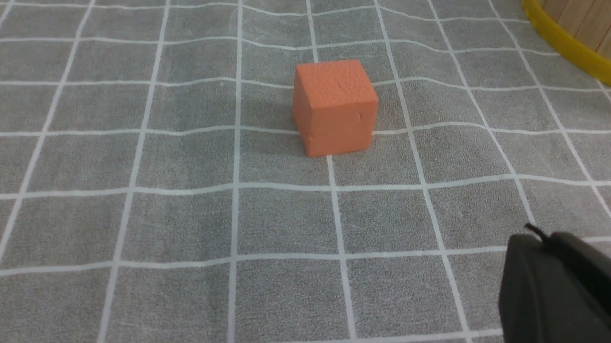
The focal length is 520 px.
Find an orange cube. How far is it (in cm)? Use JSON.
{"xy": [334, 95], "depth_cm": 25.4}
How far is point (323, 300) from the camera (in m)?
0.213
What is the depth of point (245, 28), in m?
0.338
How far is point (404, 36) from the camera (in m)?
0.355
